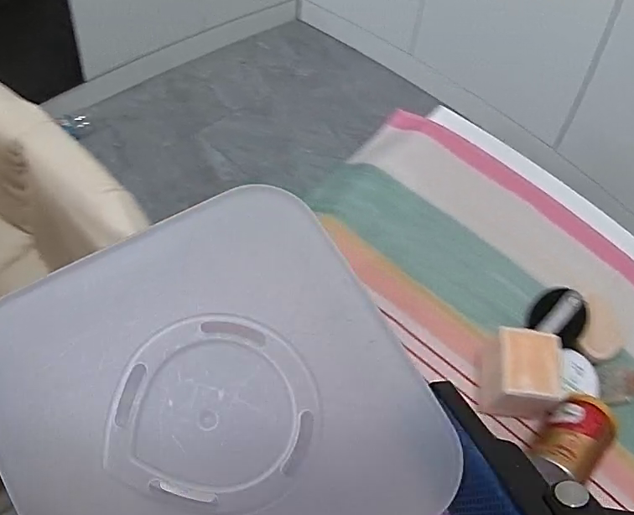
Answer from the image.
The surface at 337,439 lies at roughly 9.1 cm from the camera.
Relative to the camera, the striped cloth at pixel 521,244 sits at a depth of 46.3 cm.
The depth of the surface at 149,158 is 109.6 cm.
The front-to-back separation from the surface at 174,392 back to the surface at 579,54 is 90.2 cm.
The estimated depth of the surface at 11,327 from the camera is 8.6 cm.
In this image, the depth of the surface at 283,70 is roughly 135.7 cm.
